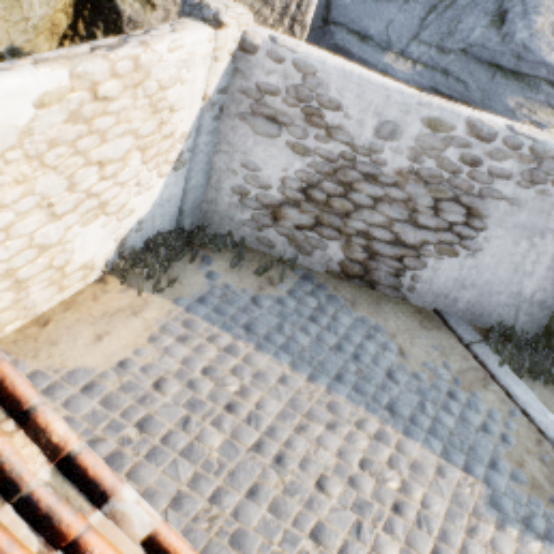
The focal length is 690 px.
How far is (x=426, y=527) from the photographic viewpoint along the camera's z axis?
22.7 feet

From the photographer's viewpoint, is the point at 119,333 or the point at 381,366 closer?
the point at 119,333

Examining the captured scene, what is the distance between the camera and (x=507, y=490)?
7.53 meters

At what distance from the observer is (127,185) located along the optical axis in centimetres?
829

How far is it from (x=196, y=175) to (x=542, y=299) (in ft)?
16.8

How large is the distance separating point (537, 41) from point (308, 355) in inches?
226

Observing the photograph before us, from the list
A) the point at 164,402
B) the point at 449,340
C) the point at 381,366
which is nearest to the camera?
the point at 164,402

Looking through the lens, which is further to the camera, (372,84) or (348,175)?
(348,175)

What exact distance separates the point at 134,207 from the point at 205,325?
5.59 feet

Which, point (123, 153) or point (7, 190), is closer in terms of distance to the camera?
point (7, 190)

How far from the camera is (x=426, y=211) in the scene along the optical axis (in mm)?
9135

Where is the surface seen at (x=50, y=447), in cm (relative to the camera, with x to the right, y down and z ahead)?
(-78, 58, 258)

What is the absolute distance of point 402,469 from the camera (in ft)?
24.4

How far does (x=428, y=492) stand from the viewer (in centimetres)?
727

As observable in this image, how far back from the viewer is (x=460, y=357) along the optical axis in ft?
30.2

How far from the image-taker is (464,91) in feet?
30.8

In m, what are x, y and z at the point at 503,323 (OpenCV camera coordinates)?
(3.30, 0.63, 9.76)

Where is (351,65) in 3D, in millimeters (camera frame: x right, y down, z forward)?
(969, -2737, 8522)

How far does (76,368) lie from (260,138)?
3733mm

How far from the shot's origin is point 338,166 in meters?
9.11

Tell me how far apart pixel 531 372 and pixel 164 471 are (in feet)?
17.0

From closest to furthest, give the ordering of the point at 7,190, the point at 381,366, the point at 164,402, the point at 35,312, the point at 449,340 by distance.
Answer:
the point at 7,190
the point at 164,402
the point at 35,312
the point at 381,366
the point at 449,340

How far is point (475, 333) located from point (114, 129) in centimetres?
556
